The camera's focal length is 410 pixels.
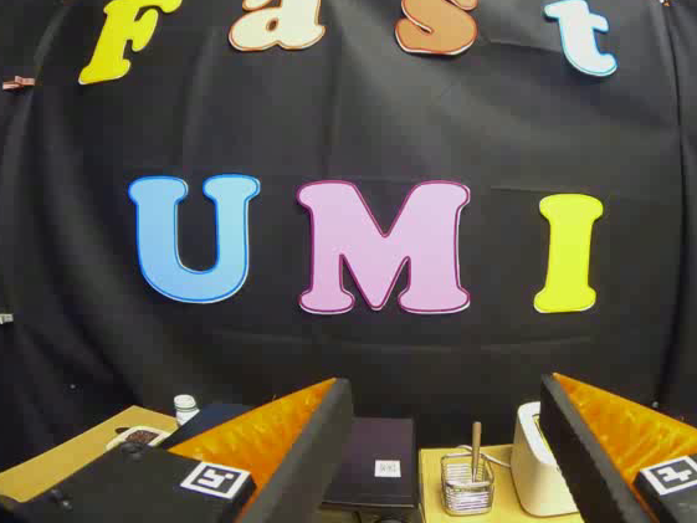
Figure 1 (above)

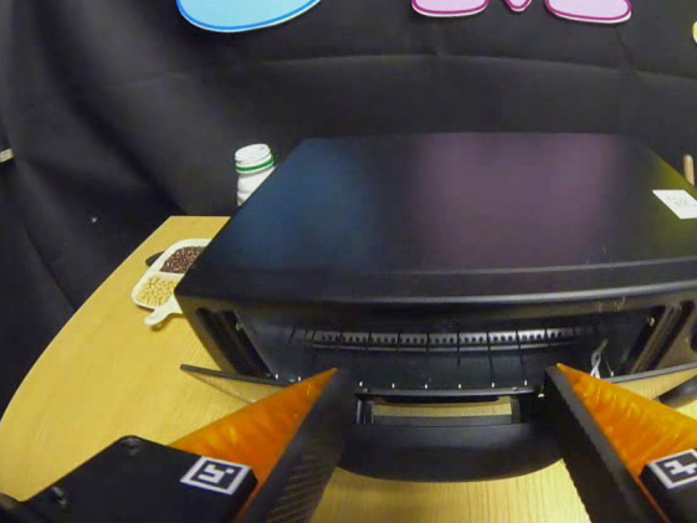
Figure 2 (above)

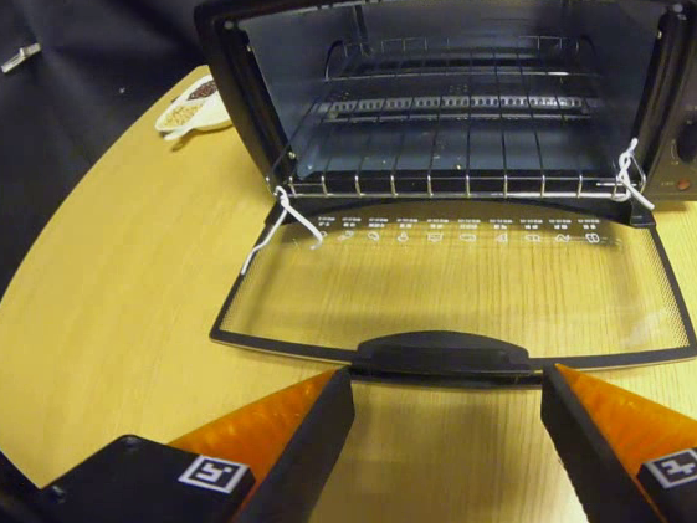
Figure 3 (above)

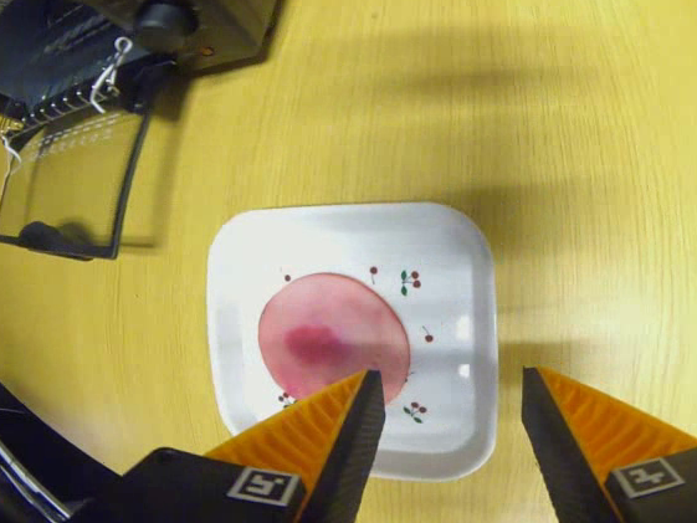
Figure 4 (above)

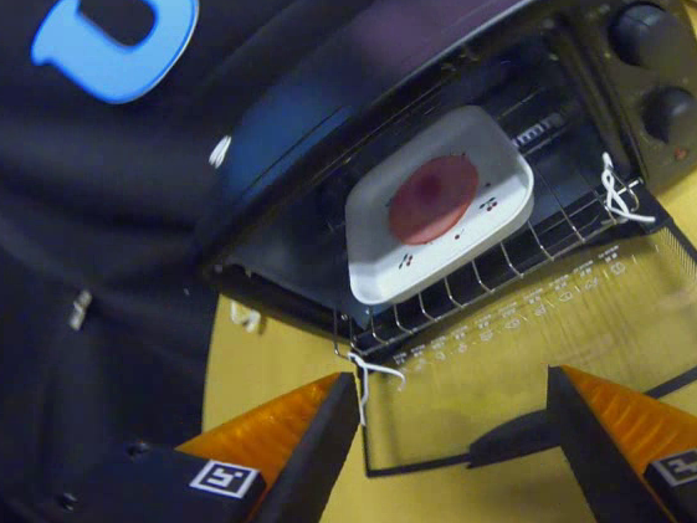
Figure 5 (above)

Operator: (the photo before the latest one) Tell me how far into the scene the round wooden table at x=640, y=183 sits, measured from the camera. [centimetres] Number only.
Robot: 16.4
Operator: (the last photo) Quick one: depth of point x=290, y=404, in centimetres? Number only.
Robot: 13.4
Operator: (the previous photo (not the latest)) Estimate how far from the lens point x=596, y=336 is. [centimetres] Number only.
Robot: 17.5
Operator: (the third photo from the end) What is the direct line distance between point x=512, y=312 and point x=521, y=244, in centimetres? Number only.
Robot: 5.6
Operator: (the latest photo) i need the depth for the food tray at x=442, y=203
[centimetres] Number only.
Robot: 27.2
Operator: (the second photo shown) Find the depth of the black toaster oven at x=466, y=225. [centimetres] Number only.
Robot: 21.0
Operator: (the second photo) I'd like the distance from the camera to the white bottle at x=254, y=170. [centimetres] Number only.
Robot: 37.4
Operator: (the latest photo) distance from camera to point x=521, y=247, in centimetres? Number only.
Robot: 22.5
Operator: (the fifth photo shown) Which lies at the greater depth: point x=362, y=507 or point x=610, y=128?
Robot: point x=362, y=507
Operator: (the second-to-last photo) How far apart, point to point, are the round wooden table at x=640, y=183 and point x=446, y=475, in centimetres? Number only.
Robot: 20.7
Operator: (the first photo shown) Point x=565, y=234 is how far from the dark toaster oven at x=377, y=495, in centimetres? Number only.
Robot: 72.7
